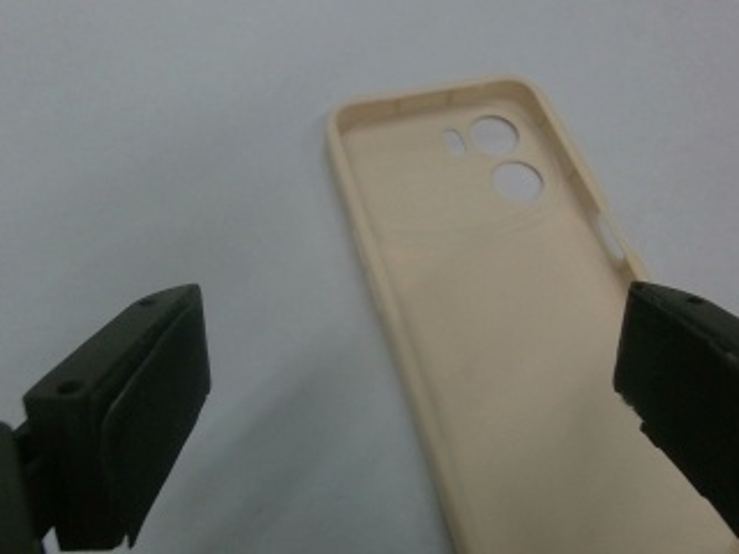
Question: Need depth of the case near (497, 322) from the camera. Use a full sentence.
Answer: The case near (497, 322) has a depth from the camera of 0.153 m.

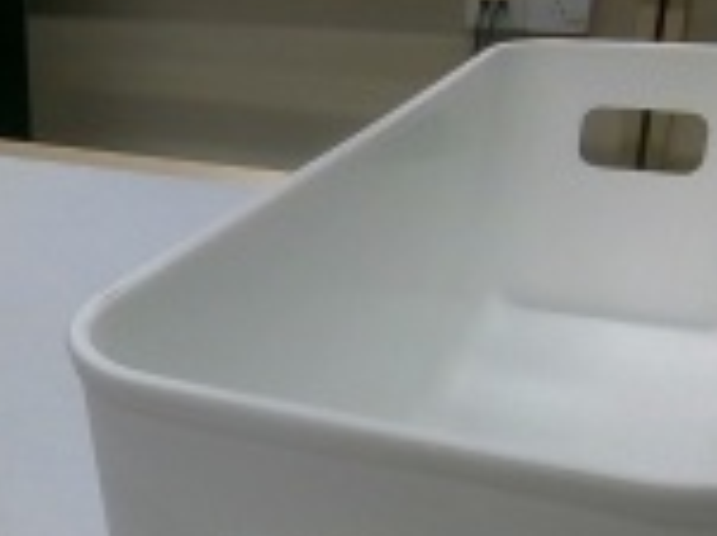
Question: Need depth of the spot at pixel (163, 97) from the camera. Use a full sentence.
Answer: The spot at pixel (163, 97) has a depth from the camera of 1.775 m.

